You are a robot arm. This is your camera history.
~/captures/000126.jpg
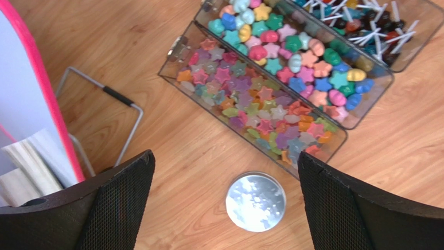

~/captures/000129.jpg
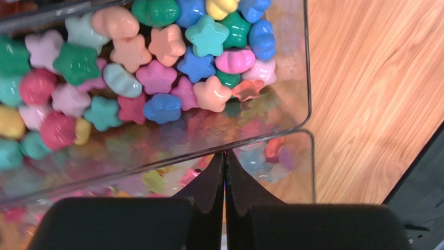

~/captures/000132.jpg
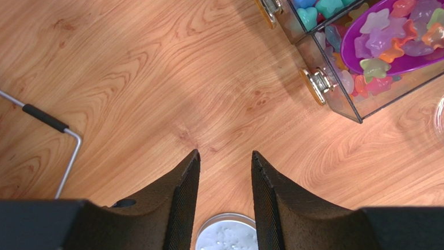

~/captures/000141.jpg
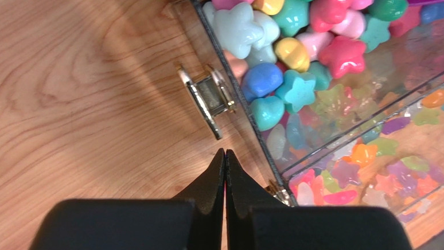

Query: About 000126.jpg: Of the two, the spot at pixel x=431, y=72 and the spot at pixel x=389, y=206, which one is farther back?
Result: the spot at pixel x=431, y=72
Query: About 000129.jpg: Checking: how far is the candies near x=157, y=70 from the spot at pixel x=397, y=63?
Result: 18.0 centimeters
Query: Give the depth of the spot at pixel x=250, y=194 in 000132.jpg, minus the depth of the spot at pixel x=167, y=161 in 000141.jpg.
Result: 11.7 centimeters
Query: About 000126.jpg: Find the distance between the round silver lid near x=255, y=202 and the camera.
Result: 35.1 centimeters
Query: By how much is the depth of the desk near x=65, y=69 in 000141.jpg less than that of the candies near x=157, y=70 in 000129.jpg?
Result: 2.8 centimeters
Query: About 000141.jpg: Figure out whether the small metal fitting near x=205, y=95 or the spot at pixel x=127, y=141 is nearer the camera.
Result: the small metal fitting near x=205, y=95
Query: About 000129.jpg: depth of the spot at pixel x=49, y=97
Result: 15.5 centimeters
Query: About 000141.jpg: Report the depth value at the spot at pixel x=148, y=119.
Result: 14.7 centimeters
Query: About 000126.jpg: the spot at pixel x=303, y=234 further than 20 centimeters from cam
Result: yes
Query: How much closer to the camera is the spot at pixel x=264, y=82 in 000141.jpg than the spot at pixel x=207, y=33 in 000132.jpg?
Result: 13.2 centimeters
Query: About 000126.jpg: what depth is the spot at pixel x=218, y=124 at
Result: 36.6 centimeters
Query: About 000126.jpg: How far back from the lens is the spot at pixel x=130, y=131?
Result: 39.0 centimeters
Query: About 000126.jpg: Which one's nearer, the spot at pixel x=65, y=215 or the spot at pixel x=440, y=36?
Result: the spot at pixel x=65, y=215
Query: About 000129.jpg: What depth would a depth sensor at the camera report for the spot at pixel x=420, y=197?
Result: 26.8 centimeters
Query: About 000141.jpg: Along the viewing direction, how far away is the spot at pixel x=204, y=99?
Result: 10.9 centimeters
